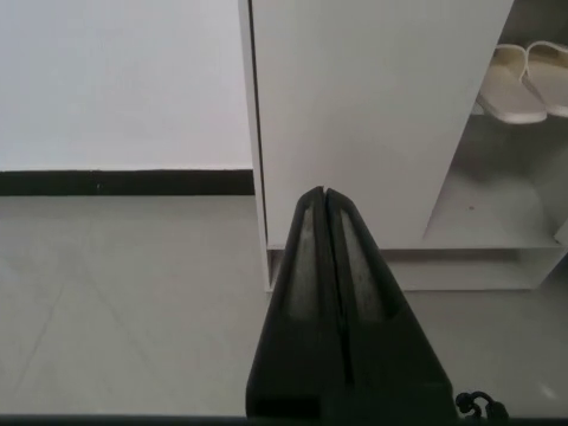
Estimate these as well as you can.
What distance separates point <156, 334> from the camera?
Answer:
The camera is 67.6cm from point <156, 334>.
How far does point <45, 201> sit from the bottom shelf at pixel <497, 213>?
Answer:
Roughly 93.5cm in a straight line.
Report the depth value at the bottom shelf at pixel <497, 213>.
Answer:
Roughly 67.0cm from the viewpoint.
